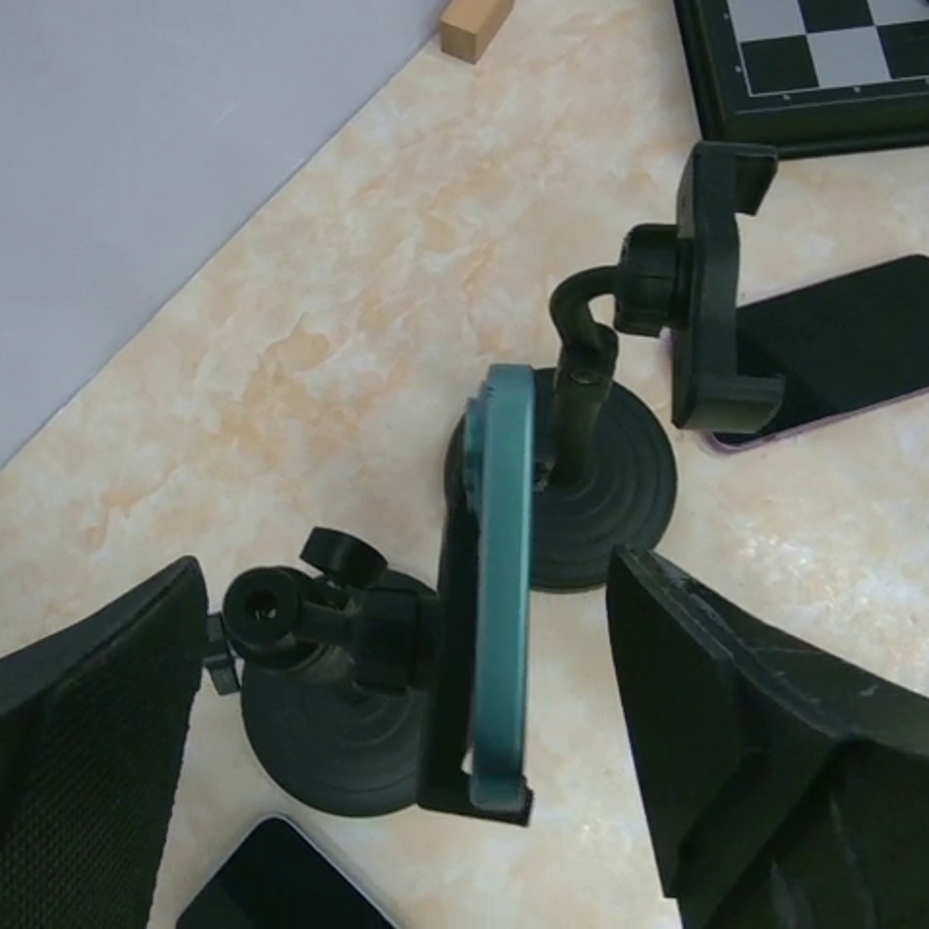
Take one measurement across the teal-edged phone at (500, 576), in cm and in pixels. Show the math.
True span ≈ 6.8 cm
Opposite edges: (500, 364), (500, 813)
Span in the image = 813 − 364 = 449 px
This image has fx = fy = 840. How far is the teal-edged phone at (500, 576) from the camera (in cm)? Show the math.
Distance from the camera = focal length × true span / span in the image = 840 × 6.8 / 449 = 12.7 cm
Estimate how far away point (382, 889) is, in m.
0.37
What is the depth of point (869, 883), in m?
0.07
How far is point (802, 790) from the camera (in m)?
0.08
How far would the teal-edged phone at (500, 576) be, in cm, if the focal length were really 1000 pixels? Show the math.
Distance from the camera = focal length × true span / span in the image = 1000 × 6.8 / 449 = 15.1 cm
